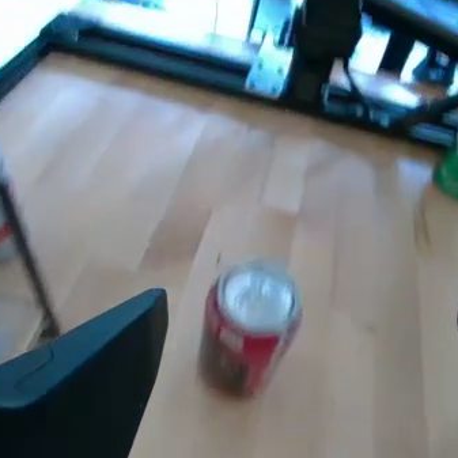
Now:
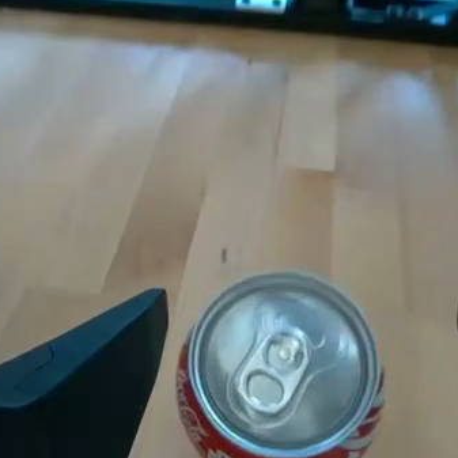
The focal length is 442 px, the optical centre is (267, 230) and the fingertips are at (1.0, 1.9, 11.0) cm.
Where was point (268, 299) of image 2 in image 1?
[250, 276]
